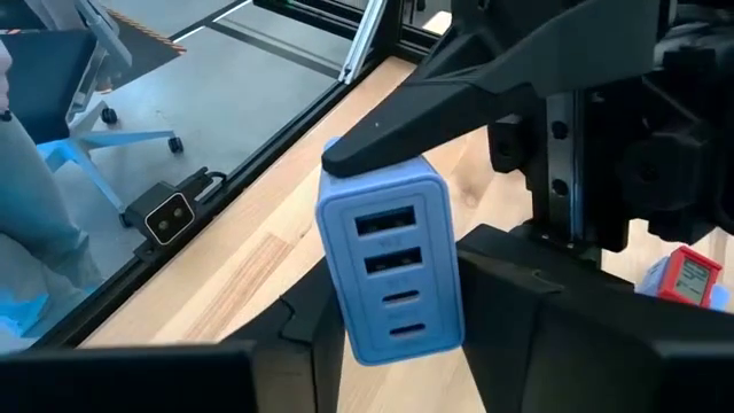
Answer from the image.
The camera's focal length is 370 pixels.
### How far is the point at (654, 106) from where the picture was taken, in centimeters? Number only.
10.7

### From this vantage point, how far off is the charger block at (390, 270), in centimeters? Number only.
8.0

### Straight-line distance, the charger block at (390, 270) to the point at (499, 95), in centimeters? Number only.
4.8

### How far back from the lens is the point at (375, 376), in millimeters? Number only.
308

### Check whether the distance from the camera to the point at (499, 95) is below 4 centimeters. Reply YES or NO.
NO.

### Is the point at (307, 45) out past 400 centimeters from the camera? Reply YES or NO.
NO.

